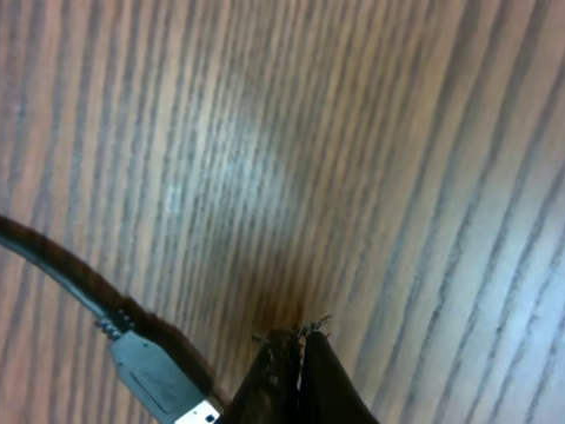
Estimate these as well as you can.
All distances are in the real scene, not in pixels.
How far apart, point to point, are point [310, 366] and point [507, 34]? Reply in plain English.
=> The estimated distance from point [507, 34] to point [310, 366] is 8.7 cm.
How far apart, point to point, are point [164, 212] and point [130, 302]? Reply in plain English.
=> The estimated distance from point [130, 302] to point [164, 212] is 2.9 cm.
How far apart, point to point, are point [358, 133] and point [390, 276]? Reply in plain English.
=> The estimated distance from point [390, 276] to point [358, 133] is 3.9 cm.
Camera-to-point [310, 366] range? Reply in plain English.
=> Relative to the camera, point [310, 366] sits at a depth of 7.2 cm.
I'd like the distance from the camera to point [358, 133]. Reply in plain English.
=> The camera sees point [358, 133] at a depth of 9.5 cm.
what is distance of point [507, 34] to the camera
Reply in plain English.
=> The camera depth at point [507, 34] is 8.6 cm.
Where along the depth axis is point [332, 97], counting from the camera? Reply in plain English.
=> Point [332, 97] appears at a camera distance of 9.4 cm.
how far away is point [130, 302] from the camera in this shot
Reply in plain English.
=> Along the camera's viewing axis, point [130, 302] is 11.2 cm out.
